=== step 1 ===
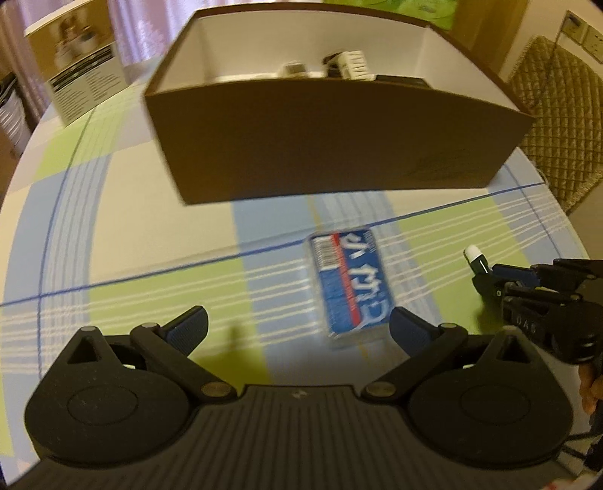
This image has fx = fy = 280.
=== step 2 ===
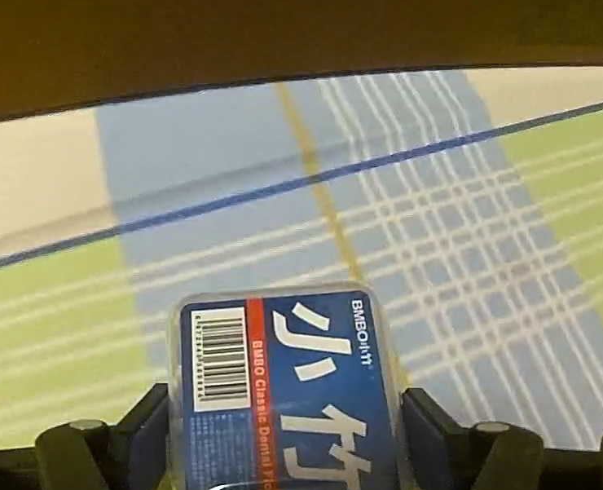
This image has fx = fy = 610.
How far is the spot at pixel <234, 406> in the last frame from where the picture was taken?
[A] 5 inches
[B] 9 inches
A
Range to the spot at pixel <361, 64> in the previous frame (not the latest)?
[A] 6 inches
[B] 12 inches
B
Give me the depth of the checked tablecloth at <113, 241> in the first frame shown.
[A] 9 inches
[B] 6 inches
A
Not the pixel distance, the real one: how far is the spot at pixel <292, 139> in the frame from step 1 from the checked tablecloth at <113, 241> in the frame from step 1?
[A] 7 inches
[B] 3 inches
A
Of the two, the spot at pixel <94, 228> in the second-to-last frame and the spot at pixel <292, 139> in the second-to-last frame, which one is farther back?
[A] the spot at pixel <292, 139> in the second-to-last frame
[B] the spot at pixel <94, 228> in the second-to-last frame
B
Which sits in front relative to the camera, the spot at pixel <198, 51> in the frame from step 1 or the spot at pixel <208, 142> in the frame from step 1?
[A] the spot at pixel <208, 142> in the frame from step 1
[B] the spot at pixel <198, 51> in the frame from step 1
A
